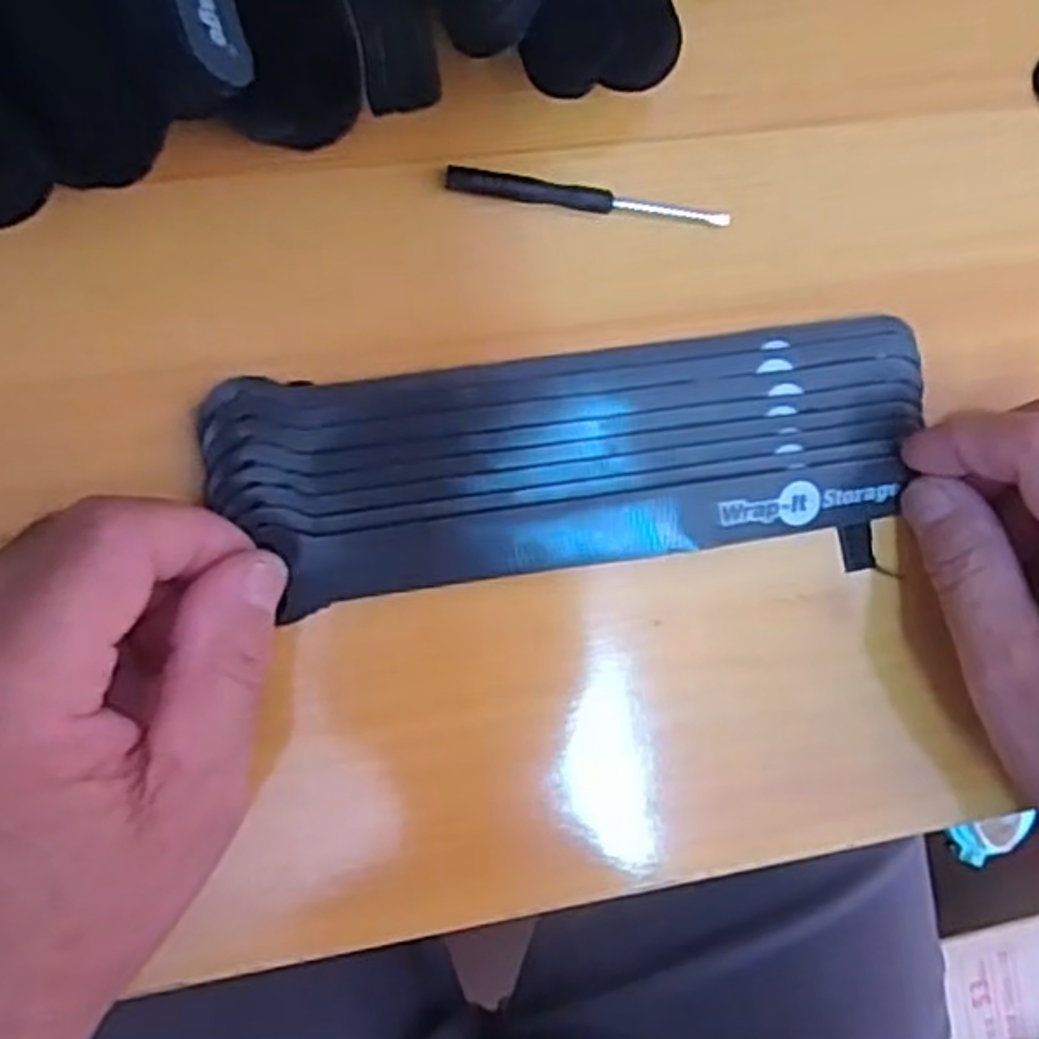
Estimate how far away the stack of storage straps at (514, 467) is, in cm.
28.8
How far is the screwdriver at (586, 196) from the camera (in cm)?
28.4
